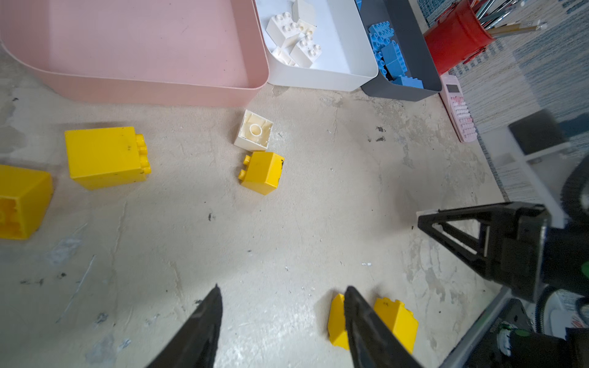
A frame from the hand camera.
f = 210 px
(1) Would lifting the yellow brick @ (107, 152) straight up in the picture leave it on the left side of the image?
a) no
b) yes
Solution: b
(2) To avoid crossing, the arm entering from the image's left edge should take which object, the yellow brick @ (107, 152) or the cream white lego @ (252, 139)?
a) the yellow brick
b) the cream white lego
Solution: a
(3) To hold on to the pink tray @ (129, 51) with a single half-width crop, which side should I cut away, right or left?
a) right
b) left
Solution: a
